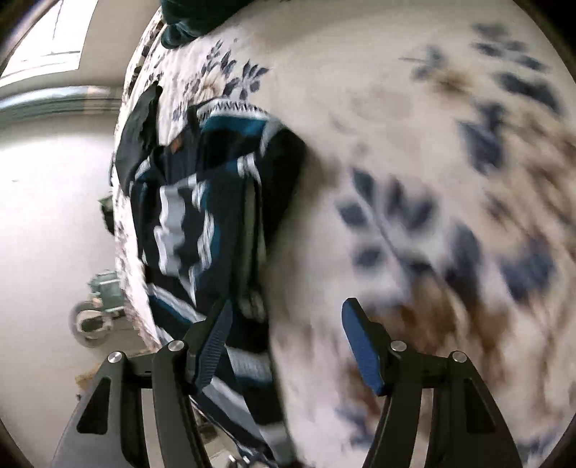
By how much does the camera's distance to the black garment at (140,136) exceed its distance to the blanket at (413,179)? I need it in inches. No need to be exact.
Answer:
About 10 in
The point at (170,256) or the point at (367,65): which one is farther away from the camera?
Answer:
The point at (170,256)
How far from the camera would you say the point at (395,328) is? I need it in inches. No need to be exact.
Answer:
About 6 in
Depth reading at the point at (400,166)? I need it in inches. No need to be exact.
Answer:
About 6 in
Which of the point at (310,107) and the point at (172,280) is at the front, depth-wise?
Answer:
The point at (310,107)
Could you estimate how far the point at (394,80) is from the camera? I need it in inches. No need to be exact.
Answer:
About 5 in
